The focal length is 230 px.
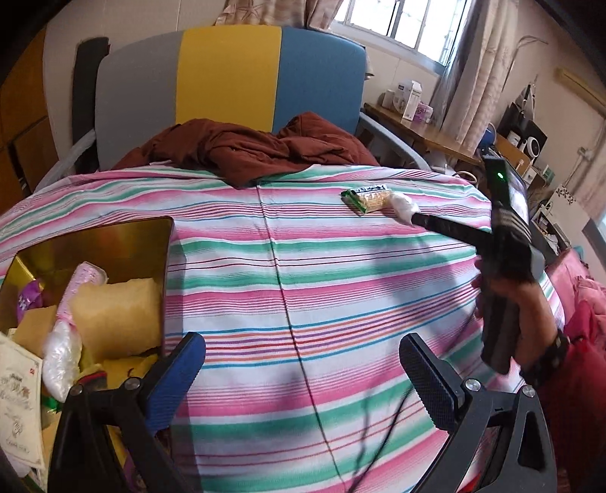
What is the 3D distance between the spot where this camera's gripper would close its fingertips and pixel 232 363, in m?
0.077

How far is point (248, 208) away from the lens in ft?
0.952

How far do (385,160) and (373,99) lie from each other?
1.321 ft

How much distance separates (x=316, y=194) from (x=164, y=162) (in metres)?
0.280

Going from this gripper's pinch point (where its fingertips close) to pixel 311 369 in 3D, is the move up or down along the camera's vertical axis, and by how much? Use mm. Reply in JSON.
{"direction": "down", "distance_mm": 49}

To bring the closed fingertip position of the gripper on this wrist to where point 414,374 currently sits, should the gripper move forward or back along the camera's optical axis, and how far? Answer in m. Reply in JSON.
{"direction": "back", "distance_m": 0.042}

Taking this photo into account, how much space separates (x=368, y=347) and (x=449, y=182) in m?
0.551

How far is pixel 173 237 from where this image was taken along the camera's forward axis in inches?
7.03

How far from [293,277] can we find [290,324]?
53 millimetres

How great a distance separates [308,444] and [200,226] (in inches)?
9.68

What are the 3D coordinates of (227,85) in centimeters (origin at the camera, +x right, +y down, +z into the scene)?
(-26.6, -64.0, 61.7)

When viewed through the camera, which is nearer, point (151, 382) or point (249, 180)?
point (151, 382)

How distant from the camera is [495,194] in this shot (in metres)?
0.153

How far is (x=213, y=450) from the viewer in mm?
118

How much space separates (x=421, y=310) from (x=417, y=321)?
18 mm

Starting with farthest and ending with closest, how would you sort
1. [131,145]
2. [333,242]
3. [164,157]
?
1. [131,145]
2. [164,157]
3. [333,242]

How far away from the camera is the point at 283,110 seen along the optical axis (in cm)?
74.5

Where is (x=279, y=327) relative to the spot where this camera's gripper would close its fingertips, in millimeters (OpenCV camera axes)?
(-19, 19, 64)

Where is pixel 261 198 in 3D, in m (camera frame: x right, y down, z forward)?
(-0.056, -0.092, 0.310)

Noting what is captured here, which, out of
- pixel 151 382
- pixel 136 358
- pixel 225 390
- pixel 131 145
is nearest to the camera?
pixel 151 382

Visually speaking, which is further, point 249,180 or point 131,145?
point 131,145

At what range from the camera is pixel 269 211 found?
0.968ft

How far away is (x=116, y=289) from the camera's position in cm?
13.2

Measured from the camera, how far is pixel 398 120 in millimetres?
879

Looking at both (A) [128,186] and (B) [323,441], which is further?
(A) [128,186]

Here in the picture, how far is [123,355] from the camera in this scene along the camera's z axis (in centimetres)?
12.1

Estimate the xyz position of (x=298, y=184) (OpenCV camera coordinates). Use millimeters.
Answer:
(-5, -127, 350)
